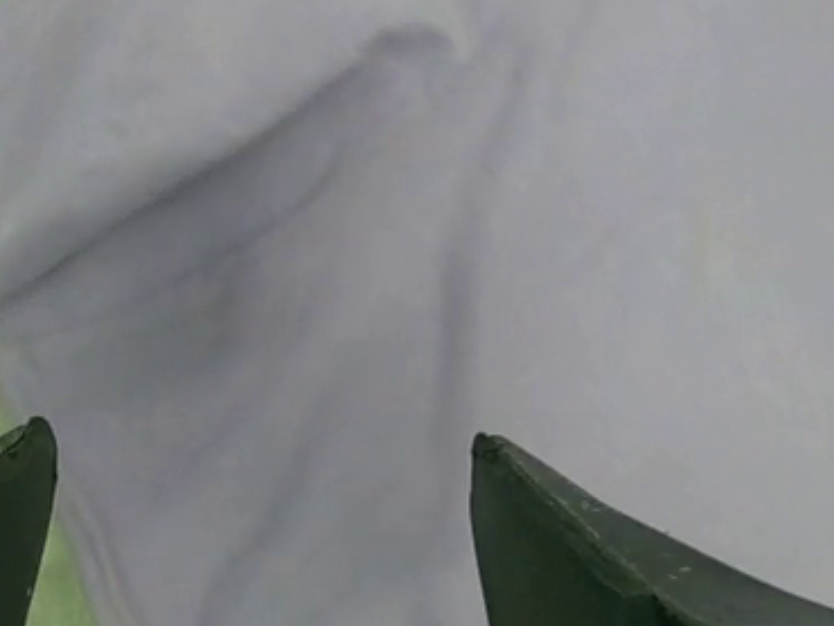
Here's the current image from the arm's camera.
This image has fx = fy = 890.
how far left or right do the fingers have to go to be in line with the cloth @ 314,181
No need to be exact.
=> 1 centimetre to the right.
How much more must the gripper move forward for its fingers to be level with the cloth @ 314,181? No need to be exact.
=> 13 centimetres.
